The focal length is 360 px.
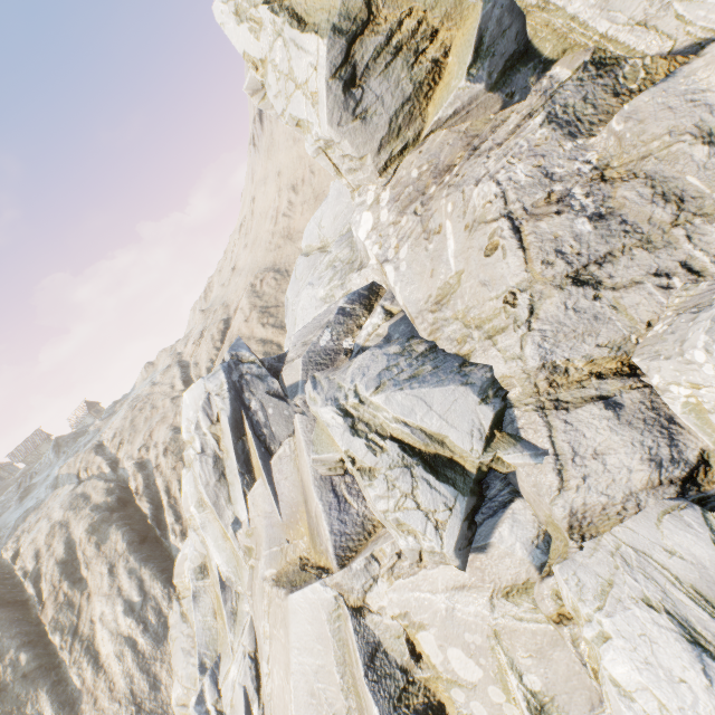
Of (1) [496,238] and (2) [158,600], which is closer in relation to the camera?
(1) [496,238]

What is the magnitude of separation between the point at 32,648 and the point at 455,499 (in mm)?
25188

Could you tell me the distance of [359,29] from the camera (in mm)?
9977

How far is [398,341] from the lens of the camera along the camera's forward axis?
36.2ft

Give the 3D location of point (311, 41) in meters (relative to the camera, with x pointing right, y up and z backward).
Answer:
(-1.34, 9.13, -10.34)

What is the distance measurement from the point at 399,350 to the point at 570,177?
5.97 meters

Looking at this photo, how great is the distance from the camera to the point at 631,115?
778cm

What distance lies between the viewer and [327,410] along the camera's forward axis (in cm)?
1013

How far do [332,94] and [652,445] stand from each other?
12.1 metres

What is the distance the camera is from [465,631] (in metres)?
8.48

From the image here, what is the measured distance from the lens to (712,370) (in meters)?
5.82

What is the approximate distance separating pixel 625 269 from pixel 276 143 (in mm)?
50028

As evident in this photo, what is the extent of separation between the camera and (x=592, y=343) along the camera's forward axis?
7.71m

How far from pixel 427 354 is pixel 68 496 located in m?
32.9

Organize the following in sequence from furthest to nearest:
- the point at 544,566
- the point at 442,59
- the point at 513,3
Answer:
the point at 442,59 → the point at 513,3 → the point at 544,566

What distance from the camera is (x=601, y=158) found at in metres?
8.23

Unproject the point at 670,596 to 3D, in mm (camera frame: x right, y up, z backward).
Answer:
(5479, -4170, -6250)

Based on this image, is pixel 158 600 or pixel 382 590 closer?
pixel 382 590

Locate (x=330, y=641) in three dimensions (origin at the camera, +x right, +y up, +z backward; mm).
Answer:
(-781, -8108, -10195)

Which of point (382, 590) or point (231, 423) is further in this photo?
point (231, 423)

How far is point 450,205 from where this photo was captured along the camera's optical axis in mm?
10281

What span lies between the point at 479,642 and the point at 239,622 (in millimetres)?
9591

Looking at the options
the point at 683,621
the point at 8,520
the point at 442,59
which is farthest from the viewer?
the point at 8,520
